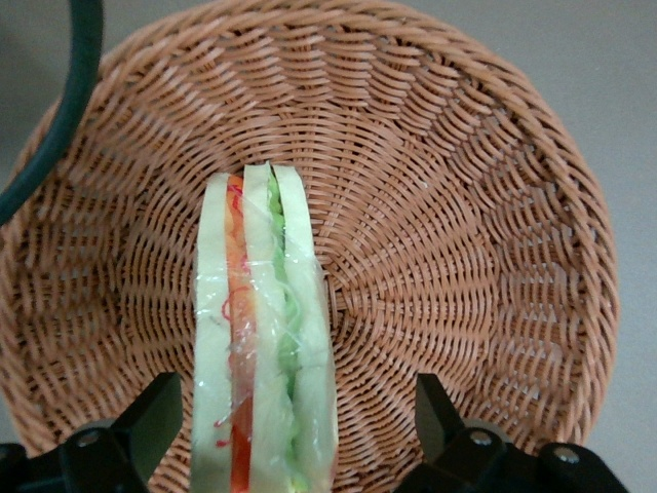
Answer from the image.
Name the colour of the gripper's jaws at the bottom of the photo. Black
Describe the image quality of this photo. The photo is slightly soft and grainy, with fairly even, muted lighting.
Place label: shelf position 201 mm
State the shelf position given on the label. 201 mm
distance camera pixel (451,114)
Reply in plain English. Pixel (451,114) lies at roughly 19.4 centimetres from the camera.
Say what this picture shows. A clear-wrapped sandwich lies in a round woven basket on a grey surface, with black gripper jaws at the bottom edge and a dark green curved tube at the upper left.
